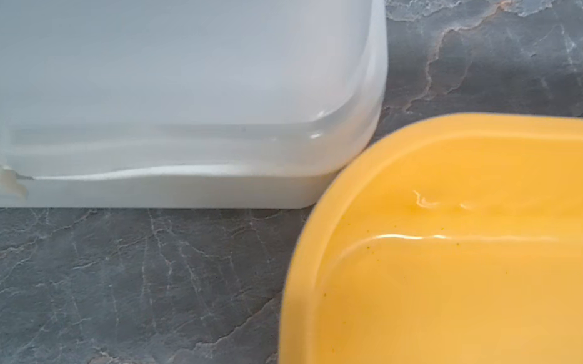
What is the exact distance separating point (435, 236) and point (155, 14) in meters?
0.119

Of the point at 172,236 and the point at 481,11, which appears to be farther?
the point at 481,11

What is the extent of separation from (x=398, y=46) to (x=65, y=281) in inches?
7.76

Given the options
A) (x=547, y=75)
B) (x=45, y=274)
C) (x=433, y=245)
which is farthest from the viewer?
(x=547, y=75)

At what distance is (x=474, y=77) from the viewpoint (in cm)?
22.0

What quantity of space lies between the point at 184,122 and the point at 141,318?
10.6 cm

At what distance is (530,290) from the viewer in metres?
0.156

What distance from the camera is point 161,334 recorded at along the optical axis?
0.181 meters

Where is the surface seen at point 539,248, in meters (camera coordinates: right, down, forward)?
(0.095, 0.024, 0.161)

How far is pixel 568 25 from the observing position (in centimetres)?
22.9

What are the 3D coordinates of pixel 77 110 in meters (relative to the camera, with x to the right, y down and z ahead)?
(-0.056, -0.017, 0.110)

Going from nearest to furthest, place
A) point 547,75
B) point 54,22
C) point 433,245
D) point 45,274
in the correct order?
point 54,22, point 433,245, point 45,274, point 547,75

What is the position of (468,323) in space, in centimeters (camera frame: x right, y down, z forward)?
(6.4, 4.9, 15.0)

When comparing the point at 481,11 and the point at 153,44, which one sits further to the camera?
the point at 481,11

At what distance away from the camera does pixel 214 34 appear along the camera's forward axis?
90mm

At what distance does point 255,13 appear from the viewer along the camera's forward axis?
3.37 inches

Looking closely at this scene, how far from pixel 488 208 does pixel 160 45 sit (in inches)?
4.77

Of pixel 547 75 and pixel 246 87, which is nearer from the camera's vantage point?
pixel 246 87

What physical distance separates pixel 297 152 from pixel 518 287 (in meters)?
0.100

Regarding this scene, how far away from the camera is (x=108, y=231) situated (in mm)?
196

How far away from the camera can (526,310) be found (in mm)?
154

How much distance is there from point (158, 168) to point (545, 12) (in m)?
0.219

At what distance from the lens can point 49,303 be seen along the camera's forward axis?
0.608 ft
